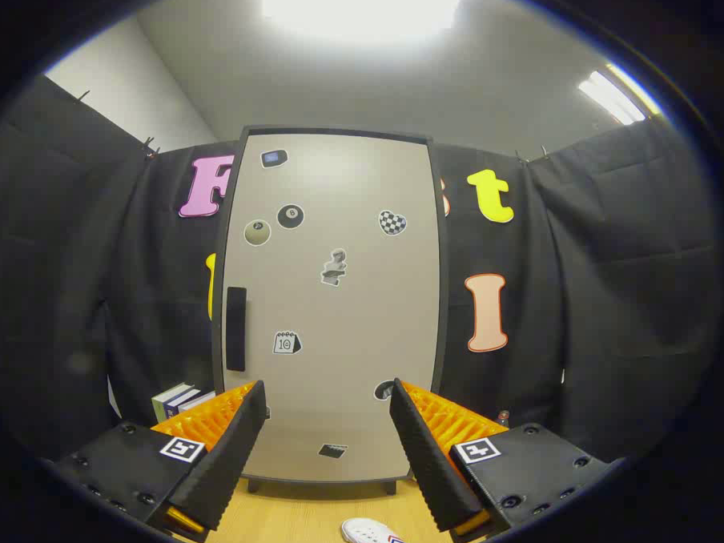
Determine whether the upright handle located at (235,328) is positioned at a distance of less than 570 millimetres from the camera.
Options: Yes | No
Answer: Yes
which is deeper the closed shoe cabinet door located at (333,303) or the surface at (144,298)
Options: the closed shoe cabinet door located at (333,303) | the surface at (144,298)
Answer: the surface at (144,298)
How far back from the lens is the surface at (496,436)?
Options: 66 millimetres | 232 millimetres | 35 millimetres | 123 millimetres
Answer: 66 millimetres
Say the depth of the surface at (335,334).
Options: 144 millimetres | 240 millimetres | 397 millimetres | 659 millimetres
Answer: 397 millimetres
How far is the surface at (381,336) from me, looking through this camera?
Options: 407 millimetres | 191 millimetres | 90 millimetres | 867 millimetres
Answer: 407 millimetres
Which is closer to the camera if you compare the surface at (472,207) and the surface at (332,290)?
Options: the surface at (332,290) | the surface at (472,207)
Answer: the surface at (332,290)
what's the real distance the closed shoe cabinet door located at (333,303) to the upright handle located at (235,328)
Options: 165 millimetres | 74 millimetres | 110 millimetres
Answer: 165 millimetres
